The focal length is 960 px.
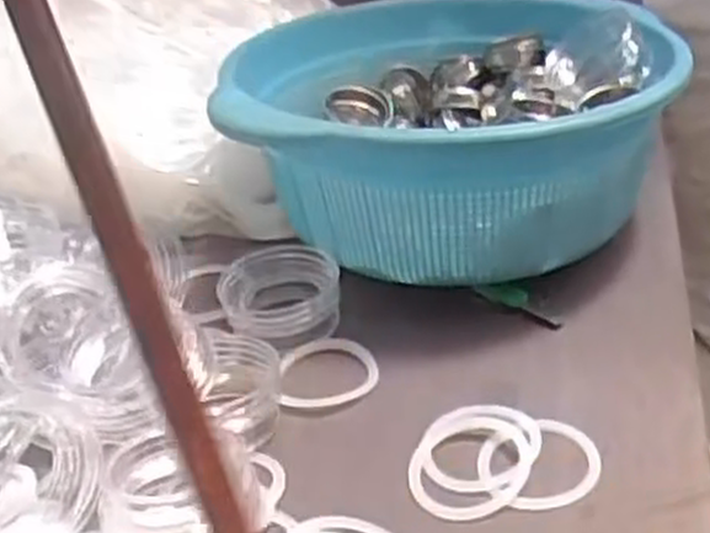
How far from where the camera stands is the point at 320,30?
684mm

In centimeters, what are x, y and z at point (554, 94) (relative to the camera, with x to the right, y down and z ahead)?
(13.0, -11.3, 61.2)

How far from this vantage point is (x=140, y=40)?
0.665m

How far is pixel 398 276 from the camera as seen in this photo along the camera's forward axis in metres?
0.559

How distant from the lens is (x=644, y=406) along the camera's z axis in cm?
47.9

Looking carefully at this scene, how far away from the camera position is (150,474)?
17.51 inches

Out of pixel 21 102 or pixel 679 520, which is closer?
pixel 679 520

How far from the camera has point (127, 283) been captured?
0.129m

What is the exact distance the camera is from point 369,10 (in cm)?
70.7

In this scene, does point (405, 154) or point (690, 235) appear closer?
point (405, 154)

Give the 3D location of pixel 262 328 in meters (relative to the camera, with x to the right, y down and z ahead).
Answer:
(-0.050, 0.034, 0.548)

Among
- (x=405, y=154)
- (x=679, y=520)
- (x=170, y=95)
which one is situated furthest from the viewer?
(x=170, y=95)

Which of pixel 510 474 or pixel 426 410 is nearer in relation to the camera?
pixel 510 474

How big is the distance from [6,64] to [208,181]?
0.513 ft

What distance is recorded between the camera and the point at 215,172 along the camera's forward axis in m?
0.643

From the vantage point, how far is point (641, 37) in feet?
2.033

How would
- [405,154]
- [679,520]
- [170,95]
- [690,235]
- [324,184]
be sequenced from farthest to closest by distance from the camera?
1. [690,235]
2. [170,95]
3. [324,184]
4. [405,154]
5. [679,520]

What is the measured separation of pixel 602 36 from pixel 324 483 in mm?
362

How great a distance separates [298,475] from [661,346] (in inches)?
8.20

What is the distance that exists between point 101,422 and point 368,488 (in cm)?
12.3

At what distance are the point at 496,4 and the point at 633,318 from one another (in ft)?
0.973

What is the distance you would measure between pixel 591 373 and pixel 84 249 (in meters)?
0.304

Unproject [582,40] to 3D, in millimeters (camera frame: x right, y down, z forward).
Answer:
(156, -156, 641)
